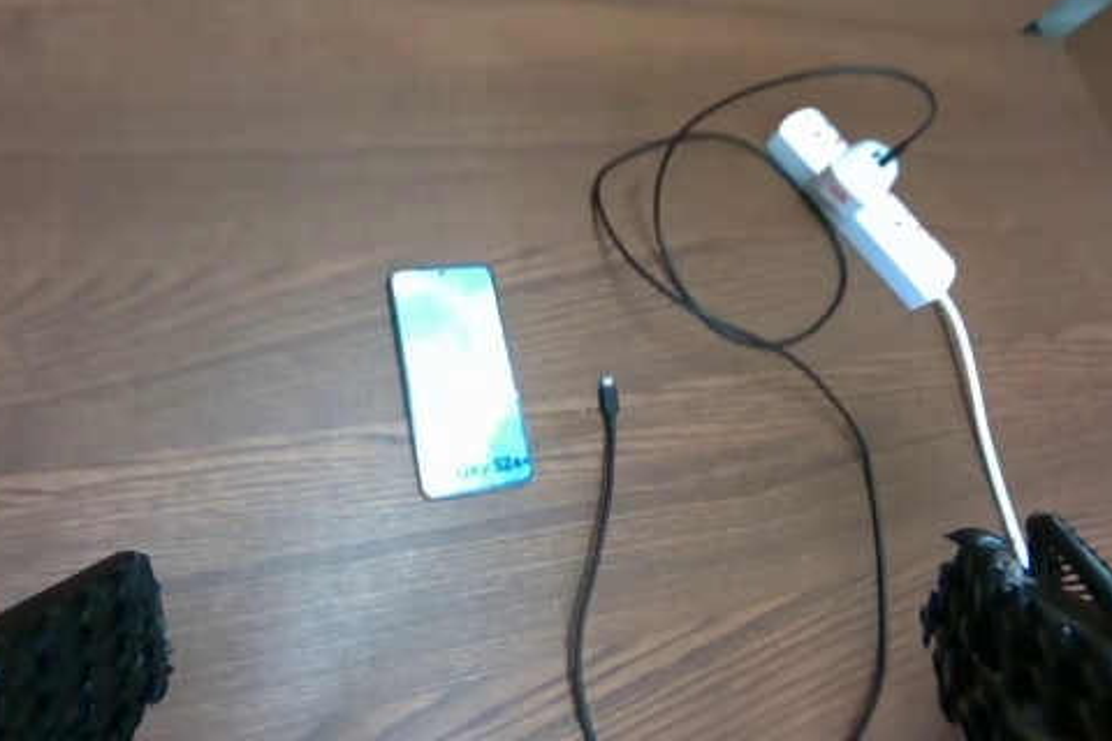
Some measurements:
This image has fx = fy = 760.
At what distance from the camera does the phone seen at x=469, y=431 appear?
A. 49.5 cm
B. 32.7 cm
Answer: A. 49.5 cm
Can I get the width of the phone seen at x=469, y=431?
A. 27.3 cm
B. 52.3 cm
C. 7.4 cm
D. 14.2 cm
Answer: C. 7.4 cm
Guess the length of the phone seen at x=469, y=431.
A. 28.3 cm
B. 50.5 cm
C. 15.9 cm
Answer: C. 15.9 cm
